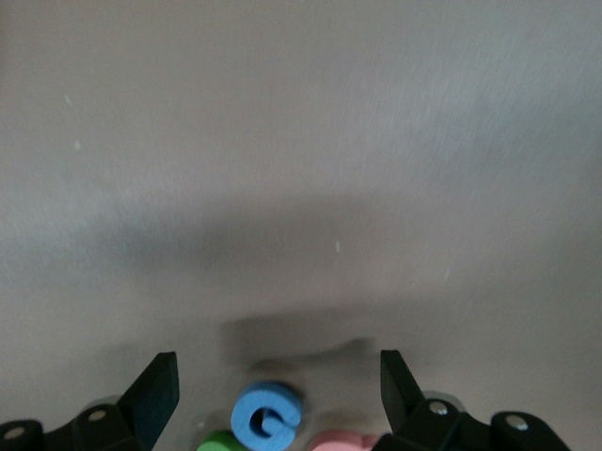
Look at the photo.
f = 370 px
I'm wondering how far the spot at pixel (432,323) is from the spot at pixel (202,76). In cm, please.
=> approximately 14.8cm
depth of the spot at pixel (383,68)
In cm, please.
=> approximately 15.1cm
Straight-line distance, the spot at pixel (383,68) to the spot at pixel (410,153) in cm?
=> approximately 3.7cm
